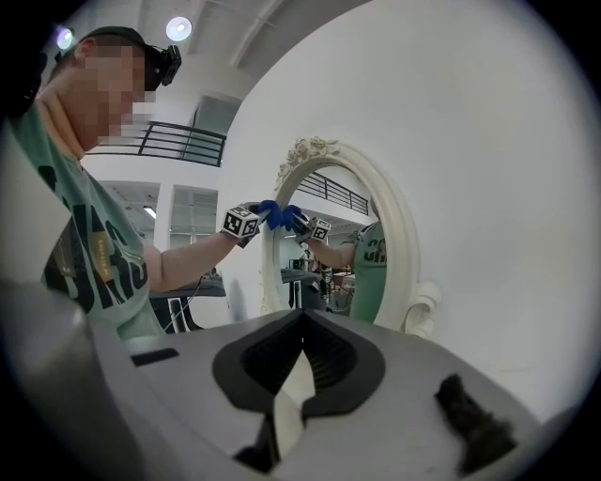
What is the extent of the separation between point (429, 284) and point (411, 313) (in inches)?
2.34

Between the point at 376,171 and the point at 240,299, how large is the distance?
1.089 m

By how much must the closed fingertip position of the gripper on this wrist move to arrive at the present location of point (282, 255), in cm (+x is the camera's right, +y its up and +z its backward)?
(-7.8, -0.6, -48.1)

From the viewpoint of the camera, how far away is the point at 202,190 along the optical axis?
2.111 metres

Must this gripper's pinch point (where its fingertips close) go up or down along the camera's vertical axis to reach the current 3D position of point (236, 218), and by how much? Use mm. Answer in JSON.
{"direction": "up", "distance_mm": 114}

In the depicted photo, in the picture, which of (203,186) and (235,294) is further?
(203,186)

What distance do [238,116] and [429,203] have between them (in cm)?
272.9

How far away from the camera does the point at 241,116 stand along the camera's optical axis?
1.432m

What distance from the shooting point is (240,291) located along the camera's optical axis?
950 millimetres

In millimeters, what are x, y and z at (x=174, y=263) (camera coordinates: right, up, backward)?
(-338, -60, -296)

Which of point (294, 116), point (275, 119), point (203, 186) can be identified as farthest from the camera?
point (203, 186)

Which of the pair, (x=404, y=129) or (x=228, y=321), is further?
(x=228, y=321)

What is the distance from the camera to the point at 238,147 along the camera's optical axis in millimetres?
1244

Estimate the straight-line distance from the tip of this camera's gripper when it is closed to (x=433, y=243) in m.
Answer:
0.253

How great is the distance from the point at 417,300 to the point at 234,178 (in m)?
1.503

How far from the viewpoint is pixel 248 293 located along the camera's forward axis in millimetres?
827

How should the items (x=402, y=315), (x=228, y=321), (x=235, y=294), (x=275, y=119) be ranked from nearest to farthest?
(x=402, y=315) → (x=275, y=119) → (x=228, y=321) → (x=235, y=294)

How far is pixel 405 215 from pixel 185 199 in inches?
133.71

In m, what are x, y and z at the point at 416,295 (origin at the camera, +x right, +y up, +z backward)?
(0.185, -0.089, -0.186)

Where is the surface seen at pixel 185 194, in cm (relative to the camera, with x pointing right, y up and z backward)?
(-219.5, 86.3, -214.6)

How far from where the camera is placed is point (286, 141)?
53.4cm

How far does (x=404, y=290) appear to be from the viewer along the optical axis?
0.200m

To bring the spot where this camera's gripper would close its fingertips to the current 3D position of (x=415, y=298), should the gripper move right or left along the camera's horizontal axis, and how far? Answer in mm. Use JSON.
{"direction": "right", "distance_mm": 190}

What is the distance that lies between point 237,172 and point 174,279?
45.92 inches

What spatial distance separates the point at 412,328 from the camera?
18.4 cm

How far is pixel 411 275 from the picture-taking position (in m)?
0.195

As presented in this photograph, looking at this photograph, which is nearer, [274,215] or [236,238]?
[236,238]
